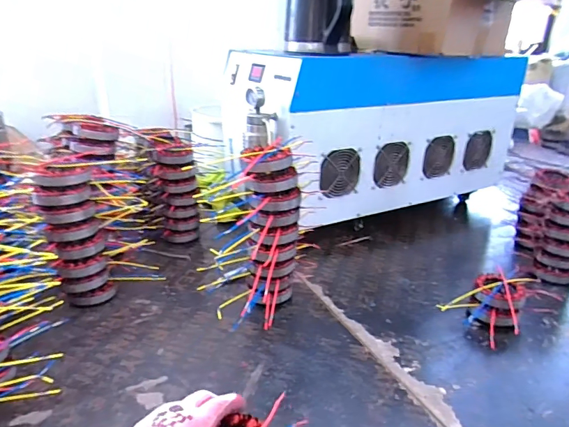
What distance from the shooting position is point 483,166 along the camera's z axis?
1.24 metres

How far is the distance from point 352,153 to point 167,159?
1.356 feet

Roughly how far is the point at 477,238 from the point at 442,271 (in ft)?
0.91

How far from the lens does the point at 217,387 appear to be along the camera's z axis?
609 millimetres

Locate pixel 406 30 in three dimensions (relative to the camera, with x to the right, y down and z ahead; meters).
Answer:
(0.271, -0.407, 0.955)

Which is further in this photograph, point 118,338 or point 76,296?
point 76,296

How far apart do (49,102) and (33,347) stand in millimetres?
1491

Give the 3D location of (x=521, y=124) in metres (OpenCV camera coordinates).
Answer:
(1.155, -0.434, 2.093)

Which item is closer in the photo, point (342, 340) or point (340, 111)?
point (342, 340)

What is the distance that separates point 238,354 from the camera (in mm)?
669

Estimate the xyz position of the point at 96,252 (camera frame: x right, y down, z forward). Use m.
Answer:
(-0.333, 0.069, 0.760)

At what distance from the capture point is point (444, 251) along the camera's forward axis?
104.0 cm

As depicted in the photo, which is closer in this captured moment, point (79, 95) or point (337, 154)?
point (337, 154)

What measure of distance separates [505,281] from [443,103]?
48.4 centimetres

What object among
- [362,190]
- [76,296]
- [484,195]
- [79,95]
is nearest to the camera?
[76,296]

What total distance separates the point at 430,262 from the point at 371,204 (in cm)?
19.7

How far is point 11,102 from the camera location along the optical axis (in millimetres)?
1781

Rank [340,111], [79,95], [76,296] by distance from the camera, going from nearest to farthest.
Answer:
[76,296] < [340,111] < [79,95]

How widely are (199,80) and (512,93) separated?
40.44 inches

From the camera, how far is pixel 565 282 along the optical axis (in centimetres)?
90.1

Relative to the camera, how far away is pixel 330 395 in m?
0.60

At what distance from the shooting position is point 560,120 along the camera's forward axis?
7.017ft

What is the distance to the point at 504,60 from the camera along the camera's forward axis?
1114mm
